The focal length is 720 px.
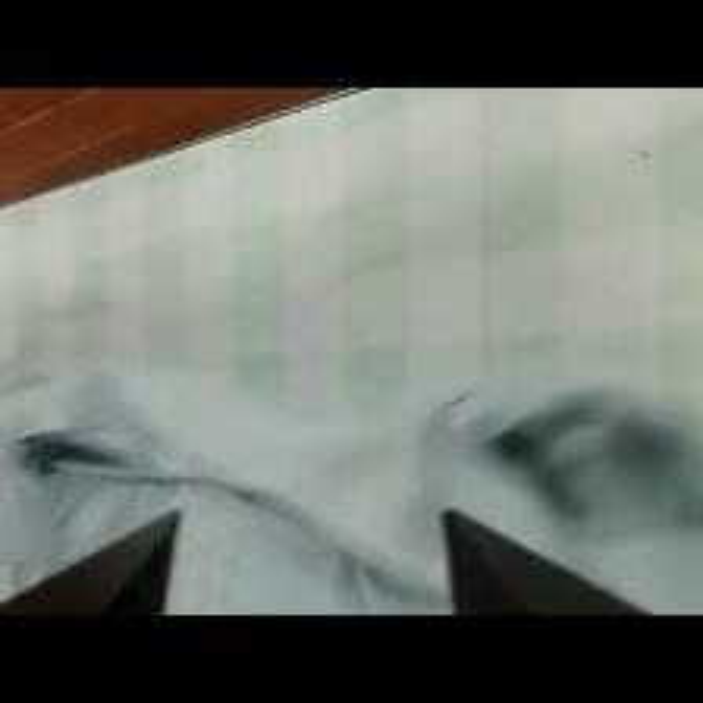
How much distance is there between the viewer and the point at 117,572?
15.0 cm

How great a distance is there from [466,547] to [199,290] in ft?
1.058

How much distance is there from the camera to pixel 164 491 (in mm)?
479

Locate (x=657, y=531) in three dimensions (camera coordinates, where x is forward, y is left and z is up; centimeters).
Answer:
(30.0, -14.7, -5.9)

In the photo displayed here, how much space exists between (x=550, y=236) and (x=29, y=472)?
0.424 meters

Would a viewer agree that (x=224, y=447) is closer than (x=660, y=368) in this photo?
No

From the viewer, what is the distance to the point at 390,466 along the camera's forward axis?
375mm

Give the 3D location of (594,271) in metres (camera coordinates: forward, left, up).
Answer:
(0.313, -0.126, 0.052)

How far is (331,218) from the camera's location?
40.0cm

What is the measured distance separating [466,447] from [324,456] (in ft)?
0.275

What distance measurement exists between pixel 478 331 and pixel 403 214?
7.5 cm

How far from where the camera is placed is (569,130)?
0.322 metres

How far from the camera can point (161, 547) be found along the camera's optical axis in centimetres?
17.6

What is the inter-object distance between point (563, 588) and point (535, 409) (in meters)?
0.199

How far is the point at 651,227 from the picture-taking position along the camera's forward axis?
0.987 feet

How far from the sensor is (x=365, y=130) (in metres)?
0.387

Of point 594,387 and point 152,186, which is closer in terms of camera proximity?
point 594,387

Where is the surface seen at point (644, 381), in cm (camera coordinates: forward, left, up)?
(30.1, -14.2, 0.4)

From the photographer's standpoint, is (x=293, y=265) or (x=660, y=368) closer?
(x=660, y=368)

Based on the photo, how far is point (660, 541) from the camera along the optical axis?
0.300 m

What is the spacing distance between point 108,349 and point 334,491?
0.214 metres
